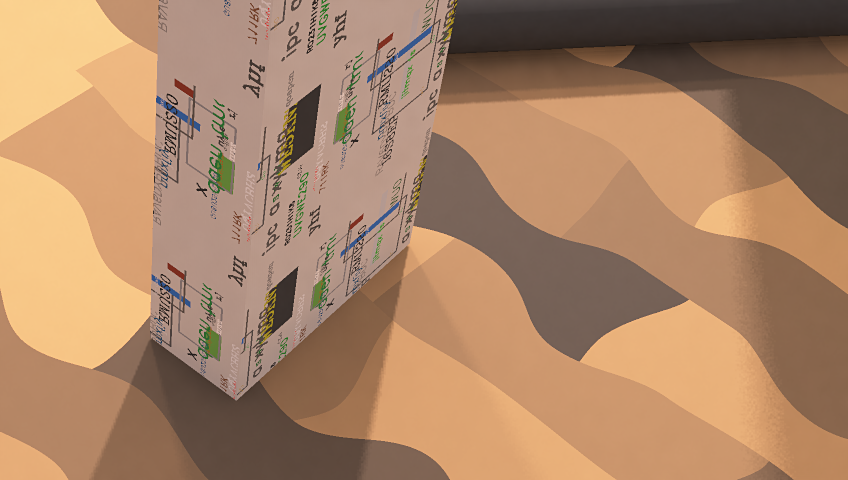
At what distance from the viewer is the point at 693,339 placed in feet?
1.867

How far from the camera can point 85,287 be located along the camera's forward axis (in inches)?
21.62

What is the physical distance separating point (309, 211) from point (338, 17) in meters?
0.073

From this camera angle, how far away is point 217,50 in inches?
17.00

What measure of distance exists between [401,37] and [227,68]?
2.54 inches

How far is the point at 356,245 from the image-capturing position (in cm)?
53.9

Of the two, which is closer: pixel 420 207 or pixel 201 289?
pixel 201 289

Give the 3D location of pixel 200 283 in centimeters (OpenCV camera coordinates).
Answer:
(-6.5, 1.3, 50.1)

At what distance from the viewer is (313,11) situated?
0.427 metres

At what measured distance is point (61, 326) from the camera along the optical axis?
538mm

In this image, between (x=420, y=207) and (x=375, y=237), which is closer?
(x=375, y=237)

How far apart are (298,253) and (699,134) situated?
0.193 m

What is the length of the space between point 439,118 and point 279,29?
20.7 cm

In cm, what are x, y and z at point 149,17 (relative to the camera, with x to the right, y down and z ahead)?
(-10.1, -8.1, 63.4)

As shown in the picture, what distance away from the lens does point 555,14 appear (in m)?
0.633

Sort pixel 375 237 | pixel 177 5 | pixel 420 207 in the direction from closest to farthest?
pixel 177 5
pixel 375 237
pixel 420 207

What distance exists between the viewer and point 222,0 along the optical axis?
419mm

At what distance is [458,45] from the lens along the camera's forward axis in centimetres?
63.0

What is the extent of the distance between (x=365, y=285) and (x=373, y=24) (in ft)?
0.419

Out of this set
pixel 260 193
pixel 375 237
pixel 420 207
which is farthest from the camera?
pixel 420 207

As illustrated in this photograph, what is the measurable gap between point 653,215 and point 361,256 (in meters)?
0.115

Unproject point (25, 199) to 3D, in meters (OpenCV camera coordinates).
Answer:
(-0.131, -0.013, 0.570)
